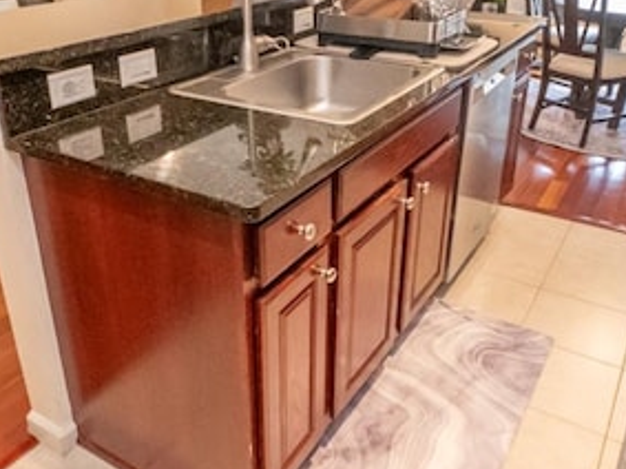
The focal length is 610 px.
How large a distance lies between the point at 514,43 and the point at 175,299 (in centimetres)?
153

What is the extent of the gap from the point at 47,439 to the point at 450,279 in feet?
4.51

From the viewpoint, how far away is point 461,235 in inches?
84.4

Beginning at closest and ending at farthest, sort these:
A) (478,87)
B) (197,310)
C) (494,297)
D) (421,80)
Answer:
(197,310)
(421,80)
(478,87)
(494,297)

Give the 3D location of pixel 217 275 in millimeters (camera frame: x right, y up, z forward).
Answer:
(-166, -67, 1065)

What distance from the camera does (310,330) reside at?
1311mm

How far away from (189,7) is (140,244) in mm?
790

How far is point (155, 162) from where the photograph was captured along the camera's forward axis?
1075 millimetres

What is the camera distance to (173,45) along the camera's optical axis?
151 centimetres

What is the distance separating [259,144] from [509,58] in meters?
1.29

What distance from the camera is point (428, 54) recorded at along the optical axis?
5.73 ft

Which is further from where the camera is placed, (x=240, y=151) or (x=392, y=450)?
(x=392, y=450)

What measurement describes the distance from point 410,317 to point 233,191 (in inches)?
40.8

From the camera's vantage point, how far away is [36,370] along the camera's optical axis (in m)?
1.51

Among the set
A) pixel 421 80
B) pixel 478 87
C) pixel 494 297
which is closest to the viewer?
pixel 421 80

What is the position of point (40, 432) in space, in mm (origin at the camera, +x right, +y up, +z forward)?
(-704, -504, 1607)

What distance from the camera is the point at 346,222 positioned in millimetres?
1316

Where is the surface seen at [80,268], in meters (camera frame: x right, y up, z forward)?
(-0.49, -0.07, 1.28)

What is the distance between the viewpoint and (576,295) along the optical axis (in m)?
2.25

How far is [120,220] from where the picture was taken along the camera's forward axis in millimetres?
1145

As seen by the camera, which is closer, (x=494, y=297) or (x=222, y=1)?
(x=222, y=1)

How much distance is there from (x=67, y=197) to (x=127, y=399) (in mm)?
489
